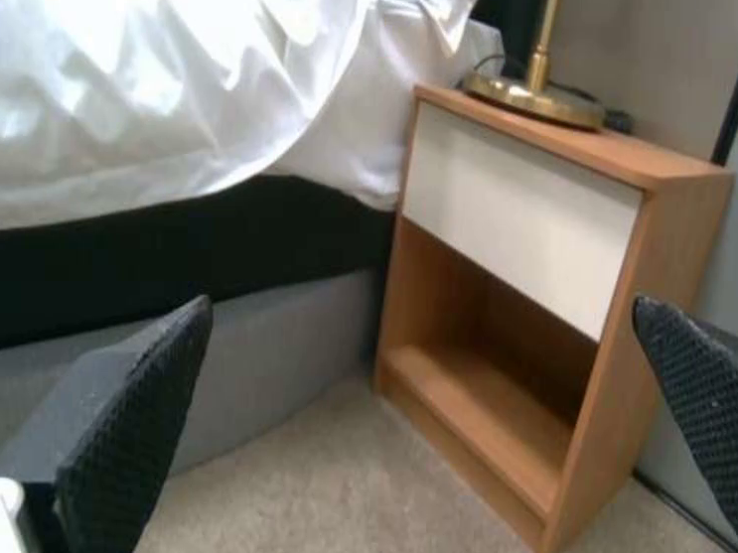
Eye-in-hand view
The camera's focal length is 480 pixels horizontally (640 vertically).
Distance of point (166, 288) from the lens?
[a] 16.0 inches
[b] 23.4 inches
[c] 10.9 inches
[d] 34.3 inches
b
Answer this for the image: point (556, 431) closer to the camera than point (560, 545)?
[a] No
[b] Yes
a
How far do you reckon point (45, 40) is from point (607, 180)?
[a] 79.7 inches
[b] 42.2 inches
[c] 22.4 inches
c
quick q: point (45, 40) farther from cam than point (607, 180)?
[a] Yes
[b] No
b
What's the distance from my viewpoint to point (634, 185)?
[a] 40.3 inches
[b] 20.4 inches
b
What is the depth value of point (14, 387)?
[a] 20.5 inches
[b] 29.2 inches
a
